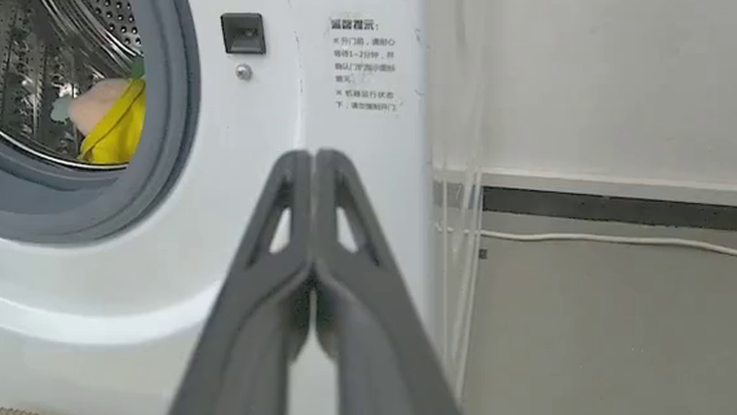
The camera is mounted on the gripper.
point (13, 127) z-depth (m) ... 0.556
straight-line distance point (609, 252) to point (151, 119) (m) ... 0.693
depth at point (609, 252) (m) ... 0.885
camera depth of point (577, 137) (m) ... 0.831
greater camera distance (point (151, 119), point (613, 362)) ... point (613, 362)
